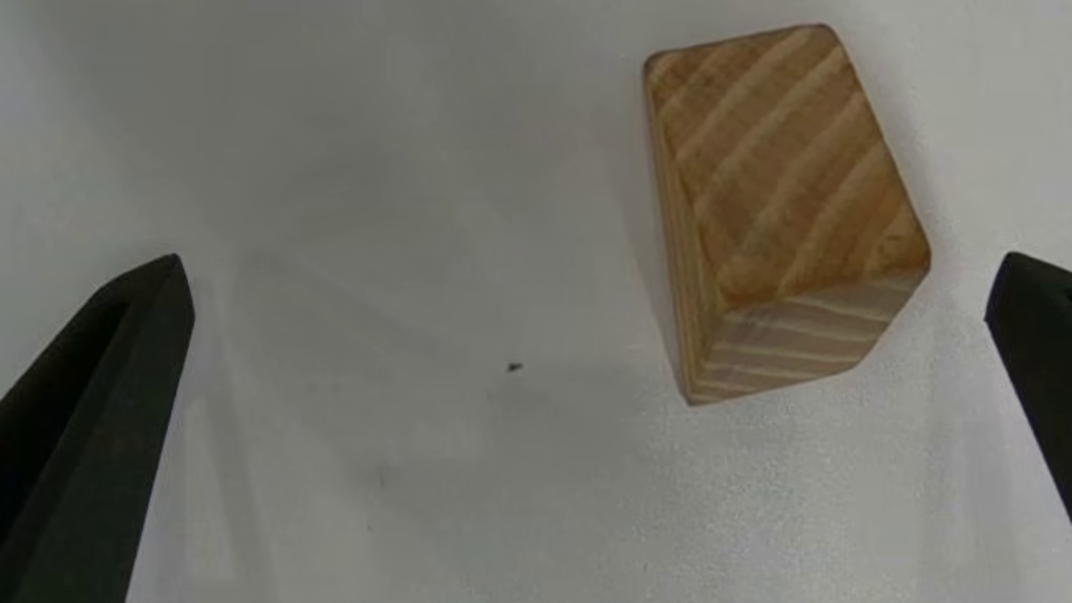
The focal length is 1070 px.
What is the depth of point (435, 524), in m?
0.151
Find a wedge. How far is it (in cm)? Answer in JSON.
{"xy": [786, 206], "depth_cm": 12.3}
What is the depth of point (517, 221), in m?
0.137
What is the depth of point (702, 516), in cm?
15.7
